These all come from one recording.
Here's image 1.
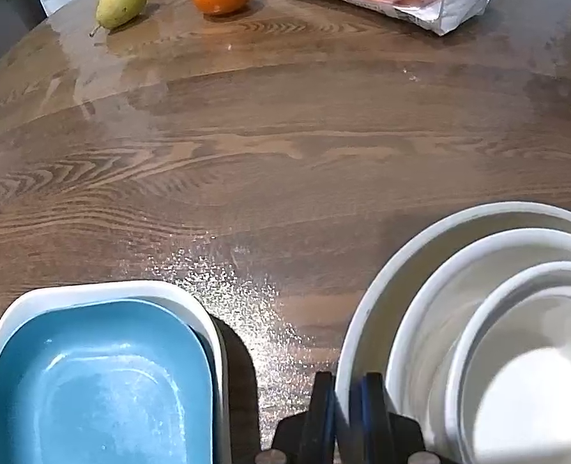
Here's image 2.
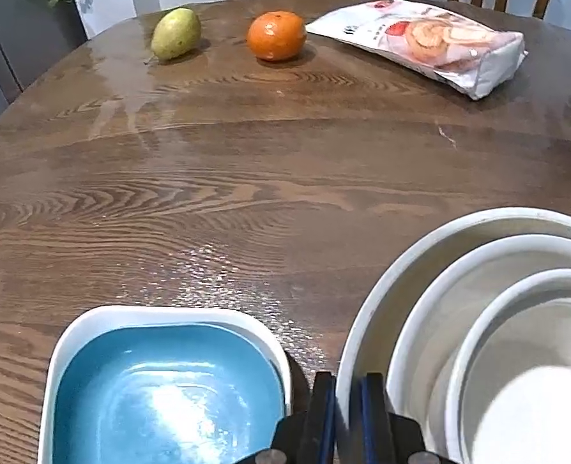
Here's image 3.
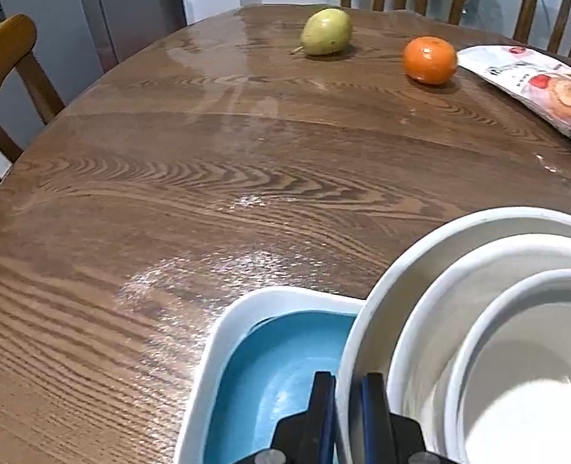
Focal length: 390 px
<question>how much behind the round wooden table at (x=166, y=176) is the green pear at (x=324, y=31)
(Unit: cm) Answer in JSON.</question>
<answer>{"answer_cm": 7.7}</answer>
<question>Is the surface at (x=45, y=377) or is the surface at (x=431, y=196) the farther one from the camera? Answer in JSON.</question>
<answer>{"answer": "surface at (x=431, y=196)"}</answer>
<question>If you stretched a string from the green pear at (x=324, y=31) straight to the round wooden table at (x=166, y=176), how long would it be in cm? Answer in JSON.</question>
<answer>{"answer_cm": 24.3}</answer>
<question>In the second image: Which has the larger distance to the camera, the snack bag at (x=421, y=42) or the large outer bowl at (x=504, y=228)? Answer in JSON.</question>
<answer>{"answer": "snack bag"}</answer>
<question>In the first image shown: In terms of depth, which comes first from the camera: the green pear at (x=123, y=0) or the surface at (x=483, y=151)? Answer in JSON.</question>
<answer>{"answer": "surface at (x=483, y=151)"}</answer>
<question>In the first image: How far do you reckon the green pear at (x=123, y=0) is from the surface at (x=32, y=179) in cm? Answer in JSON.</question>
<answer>{"answer_cm": 21.7}</answer>
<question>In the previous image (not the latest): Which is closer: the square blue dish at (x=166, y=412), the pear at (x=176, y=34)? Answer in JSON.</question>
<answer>{"answer": "square blue dish"}</answer>
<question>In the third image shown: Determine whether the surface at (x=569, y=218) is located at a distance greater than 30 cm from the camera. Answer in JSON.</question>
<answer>{"answer": false}</answer>
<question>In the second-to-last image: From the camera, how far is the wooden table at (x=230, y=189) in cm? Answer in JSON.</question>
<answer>{"answer_cm": 29.1}</answer>
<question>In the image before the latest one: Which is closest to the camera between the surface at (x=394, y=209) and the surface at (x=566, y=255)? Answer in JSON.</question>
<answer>{"answer": "surface at (x=566, y=255)"}</answer>
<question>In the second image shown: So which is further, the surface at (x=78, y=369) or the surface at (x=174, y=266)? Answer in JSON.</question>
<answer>{"answer": "surface at (x=174, y=266)"}</answer>
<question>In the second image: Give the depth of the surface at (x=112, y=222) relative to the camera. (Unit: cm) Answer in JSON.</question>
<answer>{"answer_cm": 28.9}</answer>
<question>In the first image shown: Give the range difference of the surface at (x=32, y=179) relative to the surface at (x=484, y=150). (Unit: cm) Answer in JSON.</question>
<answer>{"answer_cm": 4.3}</answer>
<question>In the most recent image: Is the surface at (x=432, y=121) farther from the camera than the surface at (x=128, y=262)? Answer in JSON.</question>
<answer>{"answer": true}</answer>
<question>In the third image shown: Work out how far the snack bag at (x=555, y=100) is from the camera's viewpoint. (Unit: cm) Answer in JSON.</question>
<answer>{"answer_cm": 32.1}</answer>
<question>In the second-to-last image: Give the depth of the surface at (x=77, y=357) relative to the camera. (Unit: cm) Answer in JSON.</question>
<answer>{"answer_cm": 18.8}</answer>
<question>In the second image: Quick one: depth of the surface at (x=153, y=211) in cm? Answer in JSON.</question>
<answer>{"answer_cm": 28.9}</answer>
